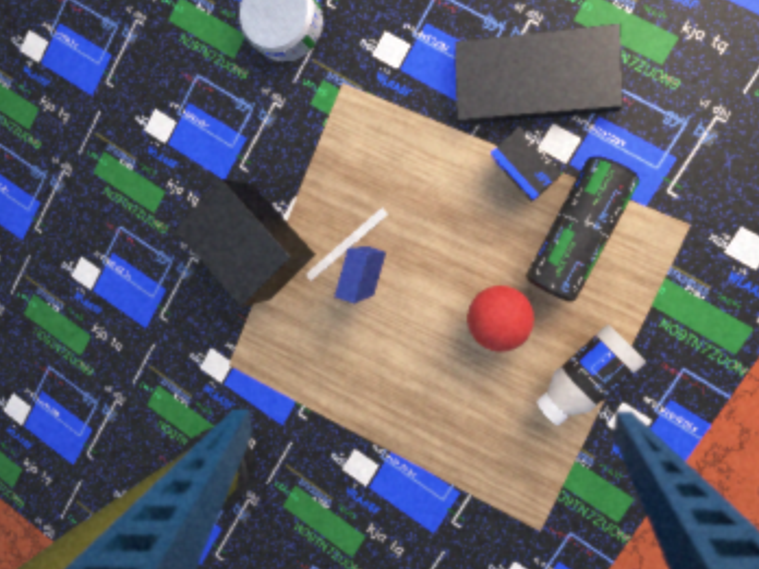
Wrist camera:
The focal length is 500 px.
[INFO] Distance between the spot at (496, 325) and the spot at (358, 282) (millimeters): 135 millimeters
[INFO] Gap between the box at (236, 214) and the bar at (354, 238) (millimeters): 8 millimeters
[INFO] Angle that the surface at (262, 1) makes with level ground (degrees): 0°
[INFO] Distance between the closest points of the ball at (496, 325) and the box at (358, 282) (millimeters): 104 millimeters
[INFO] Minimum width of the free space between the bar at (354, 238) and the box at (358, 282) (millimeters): 13 millimeters
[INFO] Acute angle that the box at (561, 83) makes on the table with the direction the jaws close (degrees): 2°
